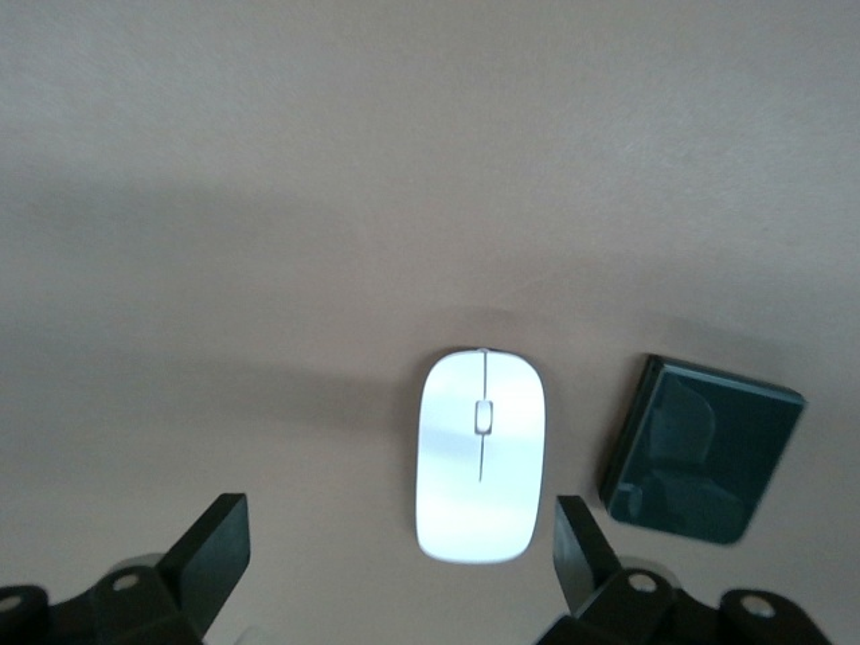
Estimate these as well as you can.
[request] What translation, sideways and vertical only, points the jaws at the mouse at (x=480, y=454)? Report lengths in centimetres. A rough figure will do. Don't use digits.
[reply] three centimetres right and zero centimetres up
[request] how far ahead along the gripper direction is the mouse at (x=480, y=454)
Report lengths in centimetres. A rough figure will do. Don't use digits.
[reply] six centimetres
